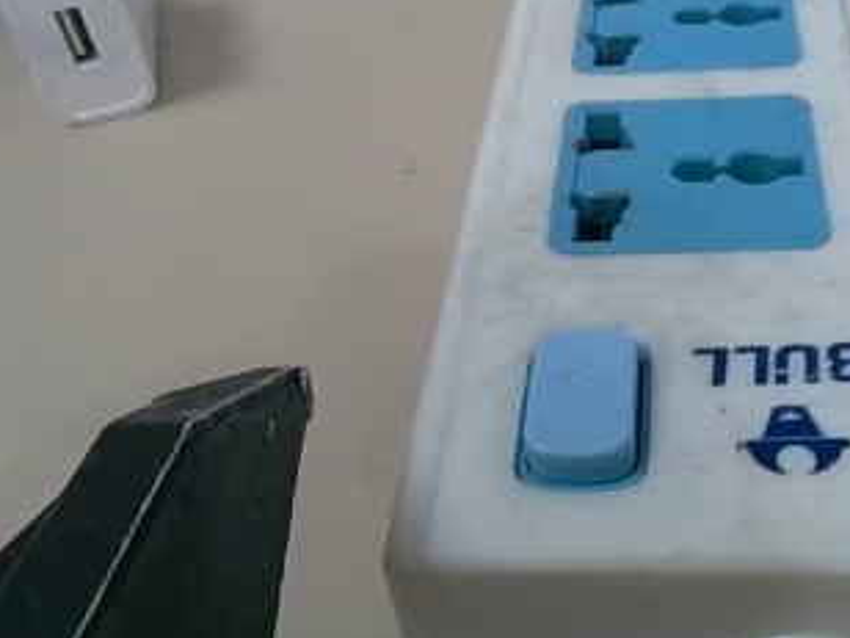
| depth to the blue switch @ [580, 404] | 11 centimeters. |
